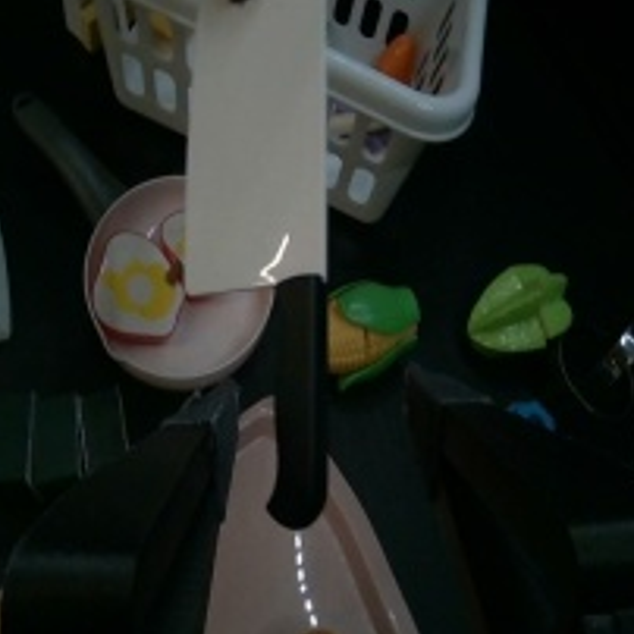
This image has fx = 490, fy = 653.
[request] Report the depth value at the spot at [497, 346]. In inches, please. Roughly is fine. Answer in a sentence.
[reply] The spot at [497, 346] is at a depth of 14 inches.
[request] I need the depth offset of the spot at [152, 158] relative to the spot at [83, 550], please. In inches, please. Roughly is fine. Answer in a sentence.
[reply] Taking the spot at [83, 550] as the reference, the spot at [152, 158] is farther away by 12 inches.
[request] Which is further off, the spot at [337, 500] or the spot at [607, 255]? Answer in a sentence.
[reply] Looking at the spot at [337, 500] and the spot at [607, 255], the one further back is the spot at [607, 255].
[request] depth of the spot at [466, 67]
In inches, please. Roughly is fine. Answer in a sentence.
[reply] The z-distance from the camera to the spot at [466, 67] is 14 inches.
